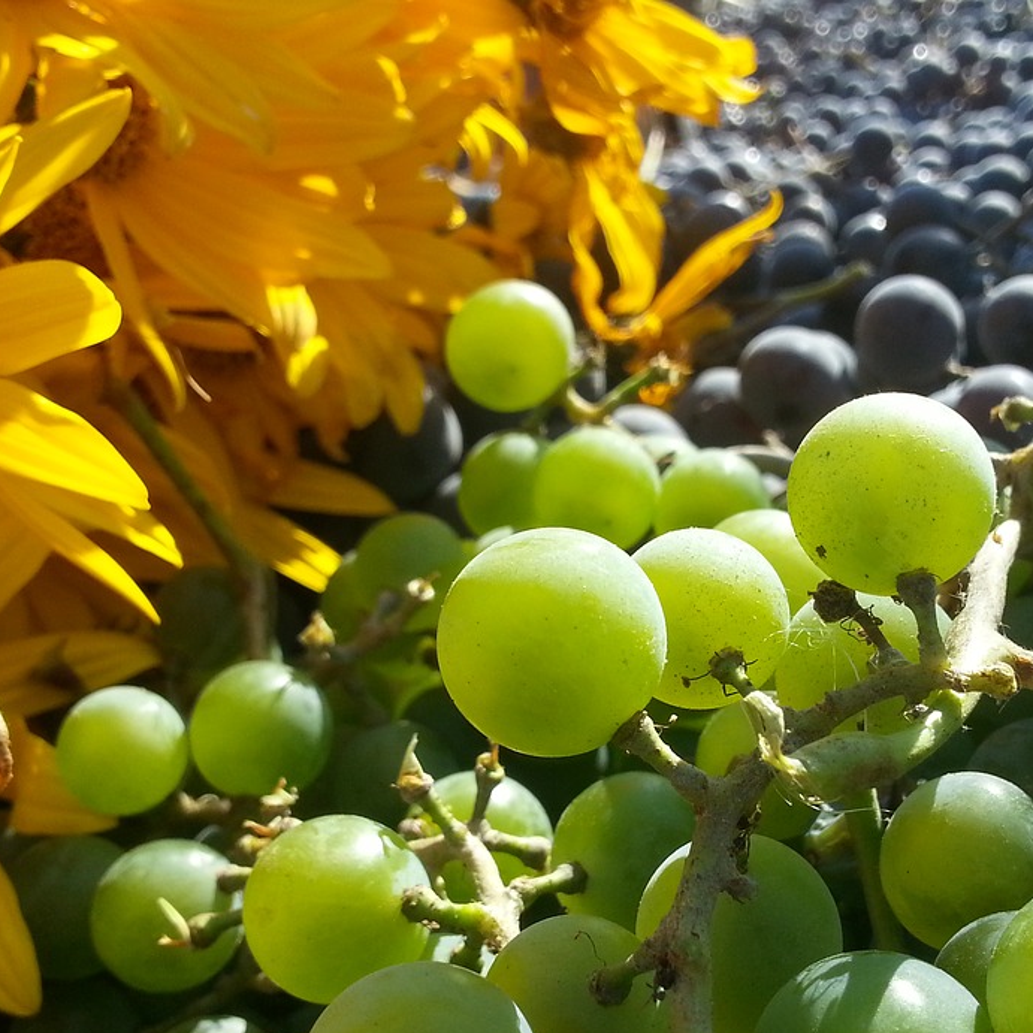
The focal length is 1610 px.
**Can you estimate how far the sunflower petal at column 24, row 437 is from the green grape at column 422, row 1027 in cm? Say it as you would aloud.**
Eight centimetres

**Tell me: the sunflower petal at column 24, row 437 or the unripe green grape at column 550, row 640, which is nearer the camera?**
The unripe green grape

